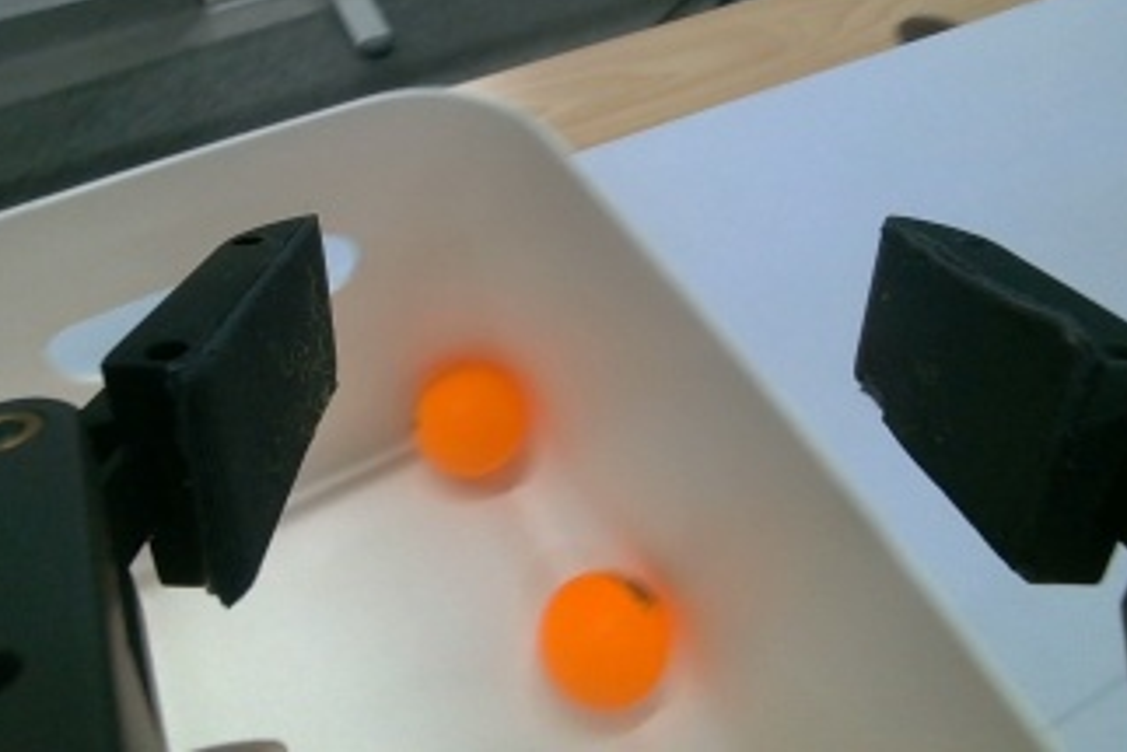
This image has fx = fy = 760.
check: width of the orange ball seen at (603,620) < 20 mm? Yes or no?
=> no
